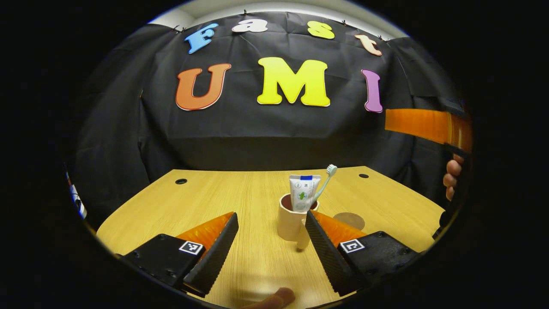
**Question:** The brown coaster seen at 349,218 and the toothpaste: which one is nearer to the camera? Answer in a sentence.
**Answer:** The toothpaste is closer.

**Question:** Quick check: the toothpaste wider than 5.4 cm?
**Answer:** Nope.

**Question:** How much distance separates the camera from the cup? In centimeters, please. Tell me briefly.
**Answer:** About 21.0 cm.

